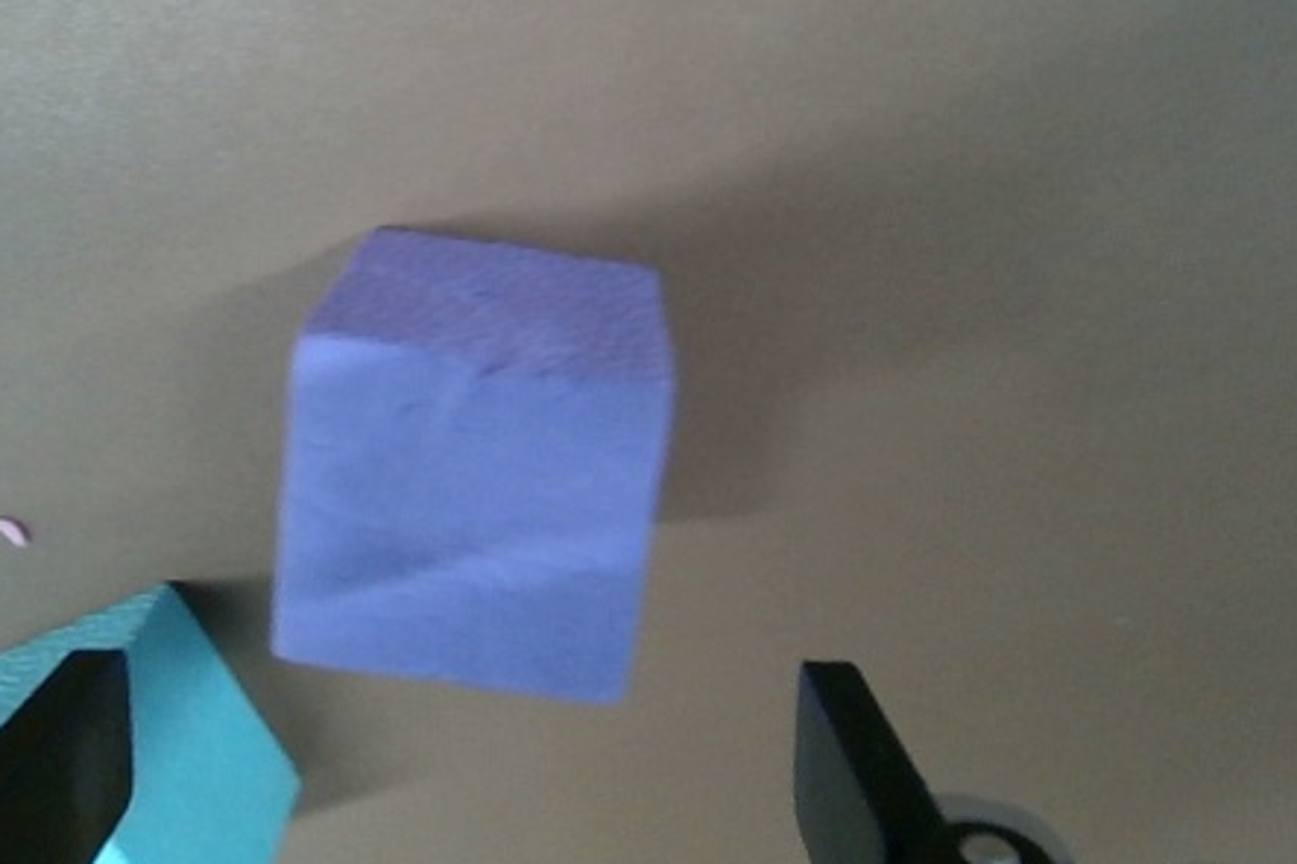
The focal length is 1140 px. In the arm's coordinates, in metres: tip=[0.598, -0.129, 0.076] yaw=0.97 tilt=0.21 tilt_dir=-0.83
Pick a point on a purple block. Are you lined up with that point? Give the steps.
Purple block: at (466, 470)
Spot straight below the gripper: (479, 625)
Error right in the picture: about 0.000 m
Error up in the picture: about 0.029 m
Picture right, in the arm's axes = (cos(yaw), sin(yaw)) = (cos(0.97), sin(0.97)) = (0.565, 0.825)
Picture up, in the arm's axes = (-sin(yaw), cos(yaw)) = (-0.825, 0.565)
Move = error right * picture right + error up * picture up = 0.000 * (0.565, 0.825) + 0.029 * (-0.825, 0.565) = (-0.024, 0.016) m
Goal = tip + move = (0.598, -0.129) + (-0.024, 0.016) = (0.574, -0.113) m
Distance to move = sqrt((-0.024)^2 + 0.016^2) = 0.029 m
Lined up (within 0.02 m)? 0.029 >= 0.02, so no
